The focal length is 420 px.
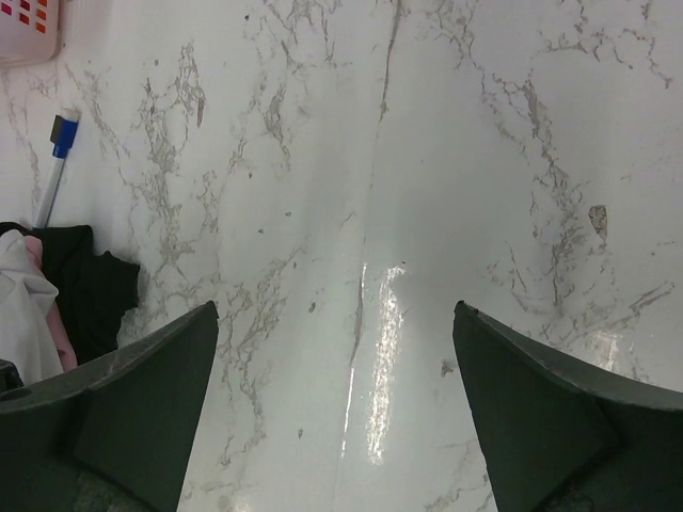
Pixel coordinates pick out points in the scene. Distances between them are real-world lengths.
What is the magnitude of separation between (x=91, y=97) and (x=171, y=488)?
34.1 cm

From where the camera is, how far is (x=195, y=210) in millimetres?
291

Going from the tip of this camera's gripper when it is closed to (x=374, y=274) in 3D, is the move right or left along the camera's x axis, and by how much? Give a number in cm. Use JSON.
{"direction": "right", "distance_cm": 2.1}

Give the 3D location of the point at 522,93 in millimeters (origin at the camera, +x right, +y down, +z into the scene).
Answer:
(88, -79, 199)

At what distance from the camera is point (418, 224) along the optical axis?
0.222 meters

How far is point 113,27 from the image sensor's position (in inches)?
12.90

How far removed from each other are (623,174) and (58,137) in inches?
15.56

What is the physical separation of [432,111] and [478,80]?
26mm

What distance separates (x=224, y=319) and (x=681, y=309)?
0.246 metres

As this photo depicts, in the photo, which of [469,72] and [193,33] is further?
[193,33]

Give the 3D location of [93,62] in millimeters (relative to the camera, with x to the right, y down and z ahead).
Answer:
(-202, -160, 338)

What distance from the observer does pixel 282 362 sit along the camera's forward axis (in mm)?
261

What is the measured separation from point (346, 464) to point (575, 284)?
0.523ft

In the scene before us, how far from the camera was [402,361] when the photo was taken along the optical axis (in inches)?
8.92

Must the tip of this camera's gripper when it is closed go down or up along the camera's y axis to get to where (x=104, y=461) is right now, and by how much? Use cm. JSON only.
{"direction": "down", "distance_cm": 1.8}

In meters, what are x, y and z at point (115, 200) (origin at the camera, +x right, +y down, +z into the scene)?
(-0.177, -0.045, 0.327)

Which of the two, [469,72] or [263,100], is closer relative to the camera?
[469,72]

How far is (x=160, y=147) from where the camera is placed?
306 millimetres

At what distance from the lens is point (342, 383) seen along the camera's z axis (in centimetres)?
24.3

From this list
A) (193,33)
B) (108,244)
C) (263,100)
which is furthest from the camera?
(108,244)

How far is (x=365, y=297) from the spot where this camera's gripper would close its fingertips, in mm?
88

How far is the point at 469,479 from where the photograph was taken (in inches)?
8.34

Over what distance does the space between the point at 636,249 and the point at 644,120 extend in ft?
0.183

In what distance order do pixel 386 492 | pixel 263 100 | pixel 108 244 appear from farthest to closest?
pixel 108 244, pixel 263 100, pixel 386 492

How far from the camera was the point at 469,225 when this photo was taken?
0.692 ft

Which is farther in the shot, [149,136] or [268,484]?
[149,136]

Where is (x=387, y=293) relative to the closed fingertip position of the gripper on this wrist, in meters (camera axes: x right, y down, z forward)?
(0.029, 0.000, 0.081)
